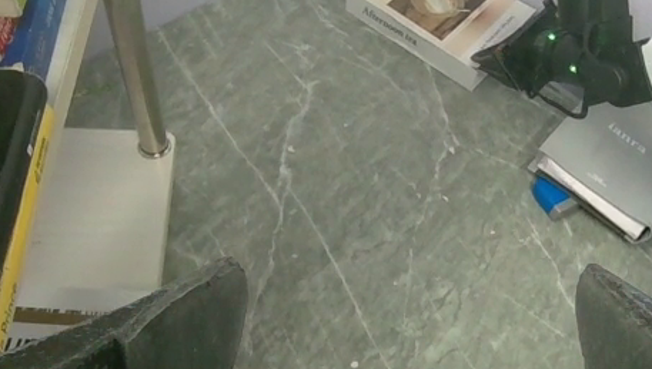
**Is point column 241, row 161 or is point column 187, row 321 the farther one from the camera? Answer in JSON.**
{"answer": "point column 241, row 161"}

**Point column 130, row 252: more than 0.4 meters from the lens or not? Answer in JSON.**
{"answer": true}

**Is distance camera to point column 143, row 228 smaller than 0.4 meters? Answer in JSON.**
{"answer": false}

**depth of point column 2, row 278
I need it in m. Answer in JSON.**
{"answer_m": 0.231}

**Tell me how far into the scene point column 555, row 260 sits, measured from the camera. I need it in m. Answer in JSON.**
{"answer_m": 0.673}

